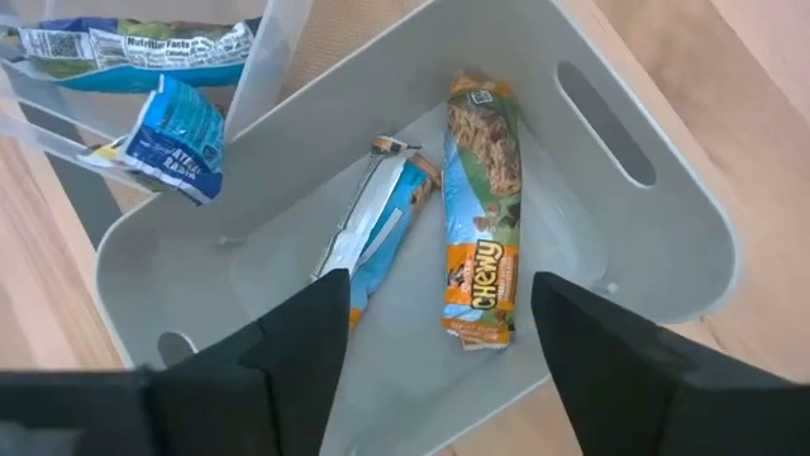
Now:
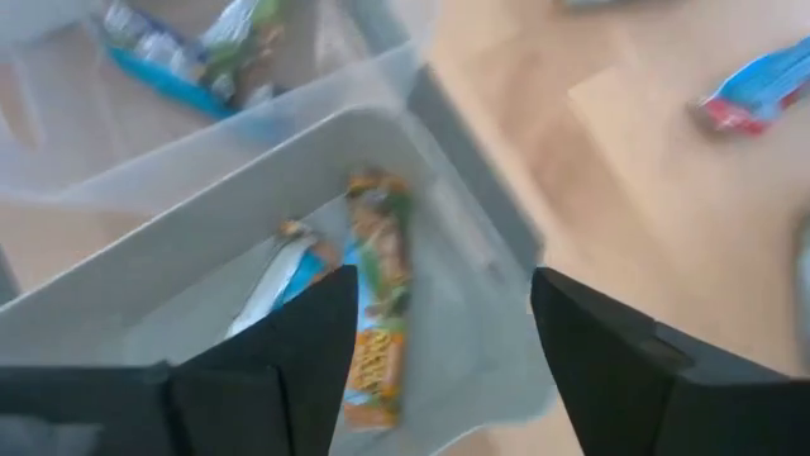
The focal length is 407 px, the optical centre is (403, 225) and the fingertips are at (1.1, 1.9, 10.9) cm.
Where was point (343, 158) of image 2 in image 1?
[444, 61]
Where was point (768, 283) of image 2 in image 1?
out of view
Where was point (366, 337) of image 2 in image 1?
[475, 251]
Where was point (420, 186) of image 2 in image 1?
[526, 89]
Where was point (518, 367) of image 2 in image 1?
[647, 275]
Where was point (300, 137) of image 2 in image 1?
[404, 22]
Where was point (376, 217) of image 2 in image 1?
[480, 123]
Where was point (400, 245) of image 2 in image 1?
[508, 153]
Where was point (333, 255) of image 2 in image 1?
[432, 170]
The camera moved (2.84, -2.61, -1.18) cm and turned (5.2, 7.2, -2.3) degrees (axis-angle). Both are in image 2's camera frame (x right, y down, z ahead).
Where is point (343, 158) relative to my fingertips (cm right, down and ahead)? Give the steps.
Match in image 1: (444, 61)
Lens distortion: small
With the camera's turn undone = (444, 61) rotated by (-5.2, -7.2, 2.3) degrees = (398, 104)
Disparity in x = 398 − 343 = 55 px
Pixels from centre = 398 − 403 = -5 px
Depth = (focal length × move right − pixels from centre × move ahead) / disparity = (407 × 2.84 − (-5) × (-1.18)) / 55 = (1155.88 − 5.9) / 55 = 1149.98 / 55 = 20.9 cm
Right of the camera = (x − centre x) × depth / focal length = (343 − 403) × 20.9 / 407 = -3.1 cm
Down from the camera = (y − centre y) × depth / focal length = (158 − 225) × 20.9 / 407 = -3.4 cm
Offset = (right, down, depth) − fingertips = (-3.1, -3.4, 20.9) − (1.1, 1.9, 10.9) = (-4.2, -5.3, 10.0) cm
Is that point where the fingertips would close? no
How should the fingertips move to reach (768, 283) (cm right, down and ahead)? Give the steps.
Match in image 1: out of view, so can't triangulate
Depth ≈ 23.4 cm
Right of the camera ≈ 21.4 cm
Down from the camera ≈ 3.4 cm
Offset = (right, down, depth) − fingertips = (21.4, 3.4, 23.4) − (1.1, 1.9, 10.9) = (20.3, 1.5, 12.5) cm
Is that point where the fingertips would close? no
